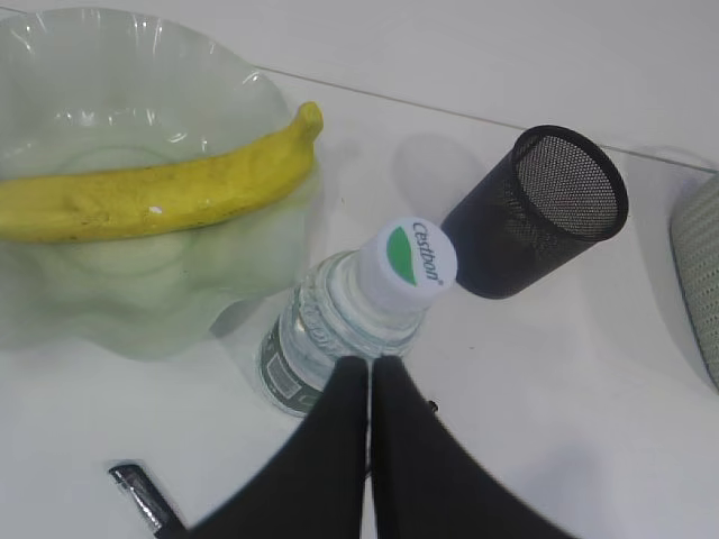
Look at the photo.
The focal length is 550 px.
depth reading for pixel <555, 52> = 557 millimeters.
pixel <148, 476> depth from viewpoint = 289 millimeters.
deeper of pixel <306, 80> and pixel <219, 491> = Pixel <306, 80>.
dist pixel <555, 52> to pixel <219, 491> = 498 millimeters.
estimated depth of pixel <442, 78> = 489 millimeters.
